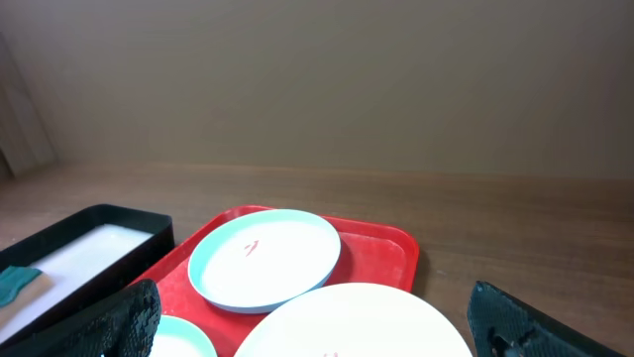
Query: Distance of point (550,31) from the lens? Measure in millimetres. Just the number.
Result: 453
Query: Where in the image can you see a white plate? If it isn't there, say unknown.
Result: (367,322)
